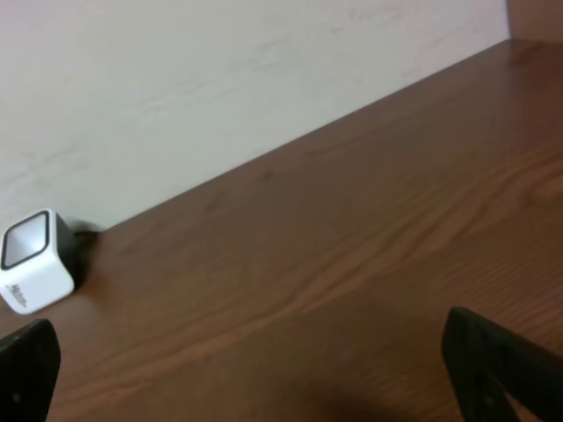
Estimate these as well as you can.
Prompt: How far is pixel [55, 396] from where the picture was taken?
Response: 33.9cm.

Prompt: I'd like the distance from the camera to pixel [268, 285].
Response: 36.8cm.

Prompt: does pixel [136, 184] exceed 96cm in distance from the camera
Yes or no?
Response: No.

